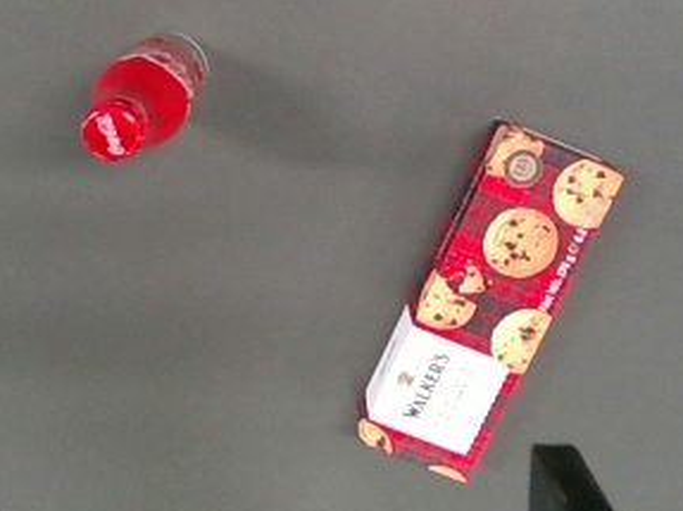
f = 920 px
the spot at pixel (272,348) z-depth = 66.2cm
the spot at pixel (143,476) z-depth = 69.2cm
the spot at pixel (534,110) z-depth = 61.1cm
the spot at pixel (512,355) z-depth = 62.8cm
